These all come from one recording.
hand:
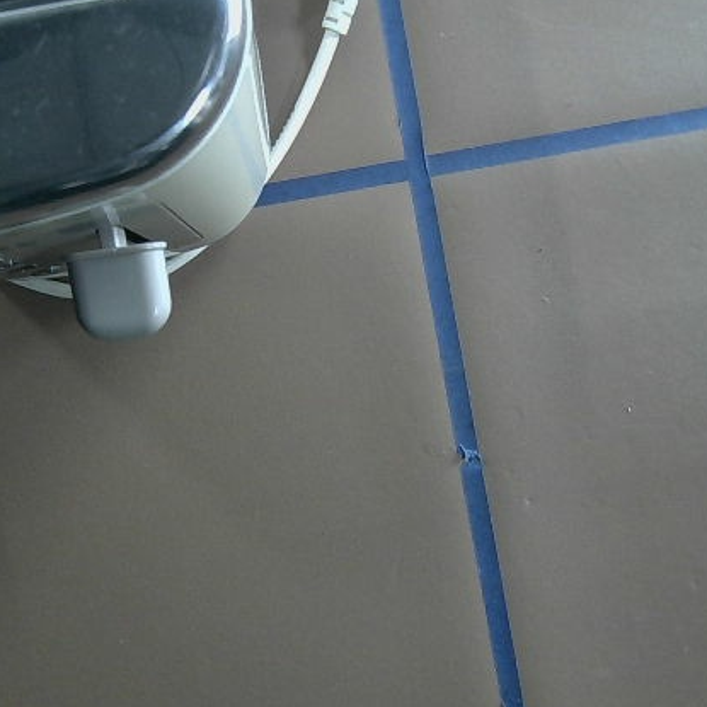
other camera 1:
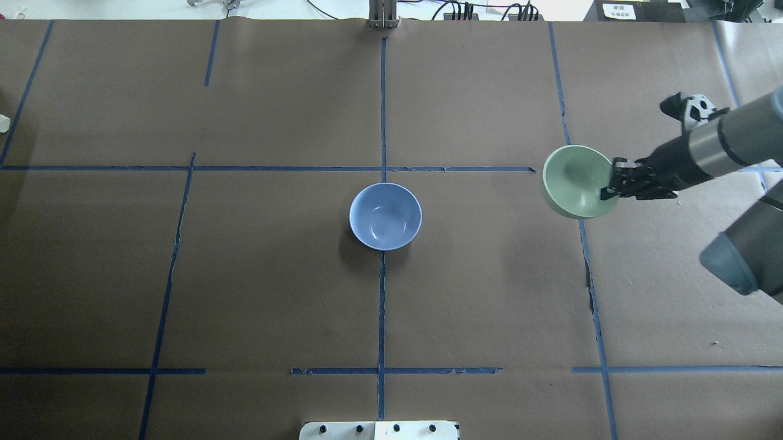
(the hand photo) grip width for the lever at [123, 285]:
3 cm.
